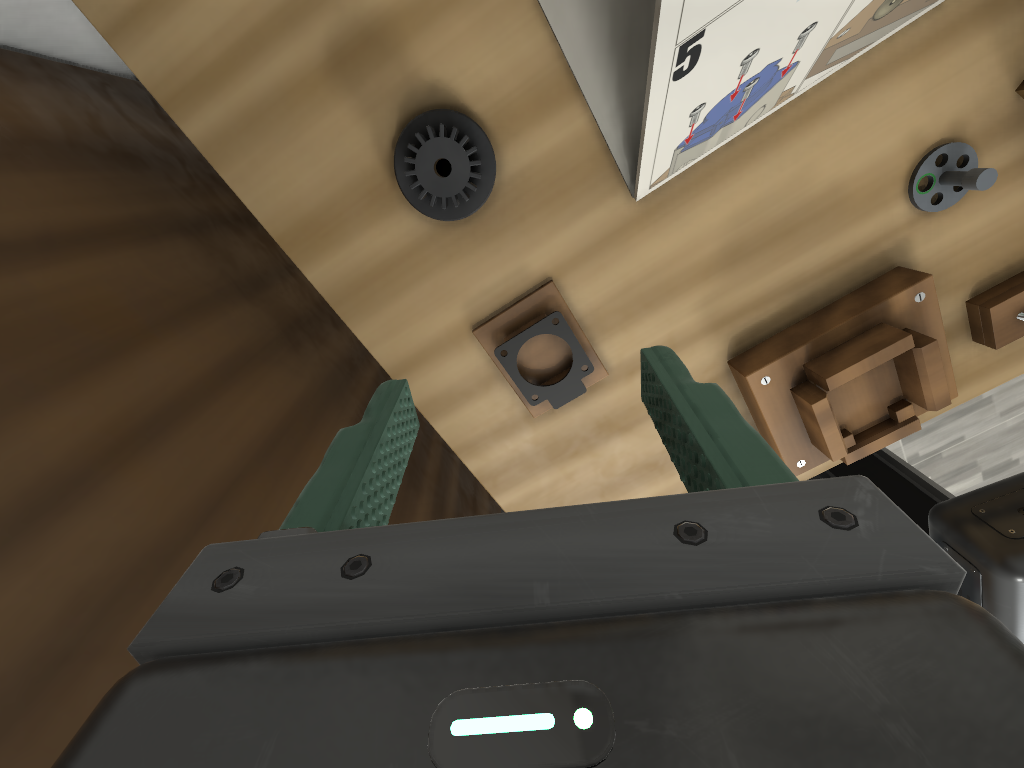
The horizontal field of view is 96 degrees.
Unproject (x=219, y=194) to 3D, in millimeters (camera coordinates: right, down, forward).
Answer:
(-254, -164, 402)

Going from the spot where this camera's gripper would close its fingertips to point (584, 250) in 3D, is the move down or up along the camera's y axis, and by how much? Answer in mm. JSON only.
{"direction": "up", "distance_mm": 96}

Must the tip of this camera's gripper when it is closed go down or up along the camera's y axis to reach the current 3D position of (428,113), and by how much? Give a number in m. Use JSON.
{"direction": "up", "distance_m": 0.163}

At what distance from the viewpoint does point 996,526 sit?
40.6 cm

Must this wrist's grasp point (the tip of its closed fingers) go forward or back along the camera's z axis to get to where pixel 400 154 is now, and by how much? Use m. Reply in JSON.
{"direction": "forward", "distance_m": 0.123}

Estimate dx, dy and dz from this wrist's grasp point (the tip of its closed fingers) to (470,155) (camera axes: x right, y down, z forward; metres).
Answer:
(-0.031, -0.144, 0.125)

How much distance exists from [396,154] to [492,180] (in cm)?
6.1

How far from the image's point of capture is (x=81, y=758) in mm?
51

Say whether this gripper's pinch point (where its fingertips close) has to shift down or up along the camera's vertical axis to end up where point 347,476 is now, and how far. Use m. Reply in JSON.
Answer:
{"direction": "down", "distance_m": 0.021}

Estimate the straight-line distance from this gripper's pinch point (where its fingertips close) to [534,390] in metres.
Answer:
0.19

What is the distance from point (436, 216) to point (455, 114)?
60 mm

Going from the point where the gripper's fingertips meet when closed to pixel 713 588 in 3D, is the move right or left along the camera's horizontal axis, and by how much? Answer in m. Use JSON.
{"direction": "right", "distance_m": 0.021}

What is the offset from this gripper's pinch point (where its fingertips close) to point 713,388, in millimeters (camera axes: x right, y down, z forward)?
(50, 0, -38)

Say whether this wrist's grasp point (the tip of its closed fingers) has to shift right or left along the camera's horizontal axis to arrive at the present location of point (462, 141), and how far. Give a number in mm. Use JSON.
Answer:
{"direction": "left", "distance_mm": 33}

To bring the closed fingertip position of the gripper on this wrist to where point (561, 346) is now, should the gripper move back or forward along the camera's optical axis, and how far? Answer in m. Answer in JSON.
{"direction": "forward", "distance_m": 0.191}

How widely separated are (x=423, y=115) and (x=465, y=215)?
6.1cm

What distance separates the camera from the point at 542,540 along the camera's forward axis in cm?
7.0

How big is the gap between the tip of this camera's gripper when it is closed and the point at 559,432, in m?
0.24

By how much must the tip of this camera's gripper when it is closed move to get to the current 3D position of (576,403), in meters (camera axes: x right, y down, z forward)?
(0.048, 0.015, 0.218)

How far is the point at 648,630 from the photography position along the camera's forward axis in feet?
0.18
